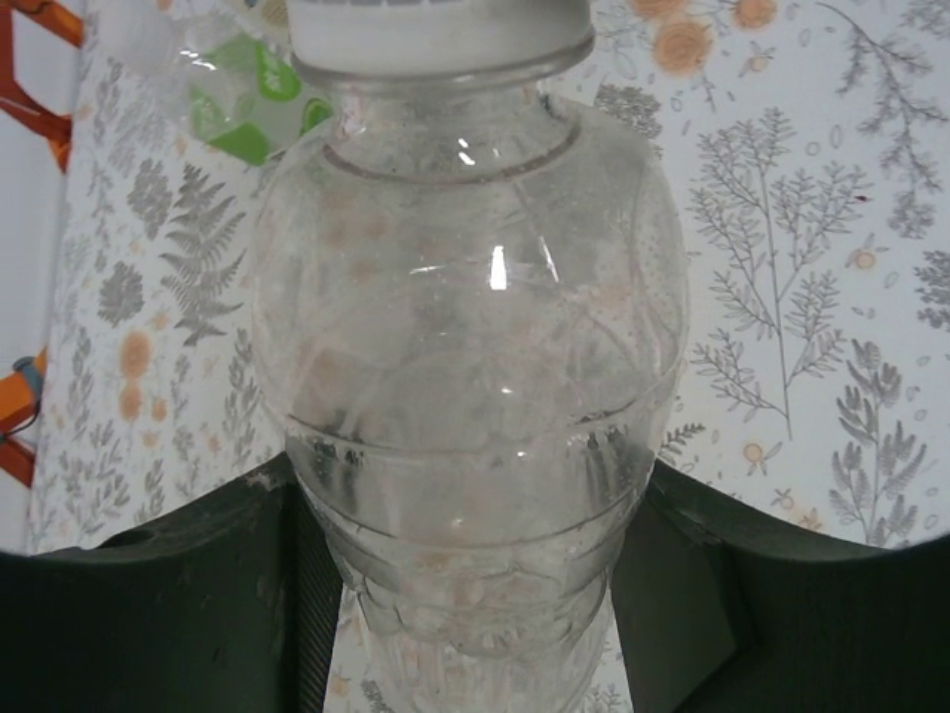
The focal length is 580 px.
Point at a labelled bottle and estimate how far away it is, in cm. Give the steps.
Location: (218, 82)
Endpoints: (168, 117), (244, 31)
Apparent size = √((244 − 168)² + (117 − 31)²) = 115 px
Real size ≈ 6.6 cm
Depth = focal length × real size / apparent size = 580 × 6.6 / 115 = 33.3 cm
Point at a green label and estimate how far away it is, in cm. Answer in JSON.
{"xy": [278, 80], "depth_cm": 34.2}
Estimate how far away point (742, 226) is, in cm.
30.3
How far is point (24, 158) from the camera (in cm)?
57.1
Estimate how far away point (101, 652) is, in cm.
5.1
